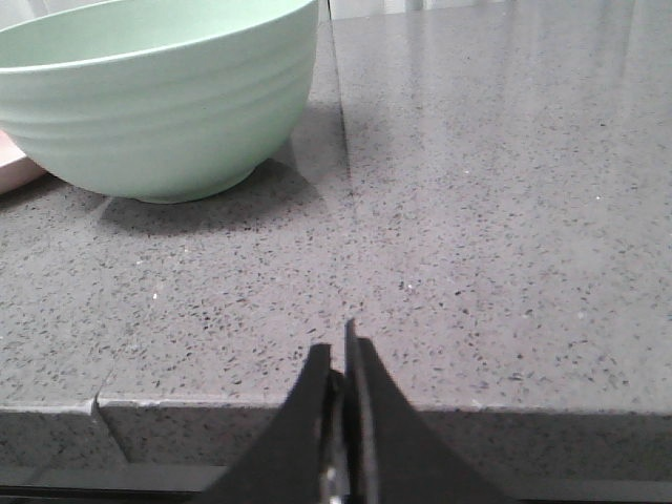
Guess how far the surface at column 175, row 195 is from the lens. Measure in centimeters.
29.3 cm
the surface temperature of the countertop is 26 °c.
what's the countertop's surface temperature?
the countertop's surface temperature is 26 °c.
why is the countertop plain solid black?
it isn't, it's a speckled greyish pink
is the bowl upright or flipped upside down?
it's upright
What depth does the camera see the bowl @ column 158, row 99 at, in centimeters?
22.7 cm
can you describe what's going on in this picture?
a pale green bowl sits on a speckled stone-like surface, with part of something pinkish showing beside it at the left edge. the dark tips of a gripper poke up from the bottom of the view, and most of the surface is clear.
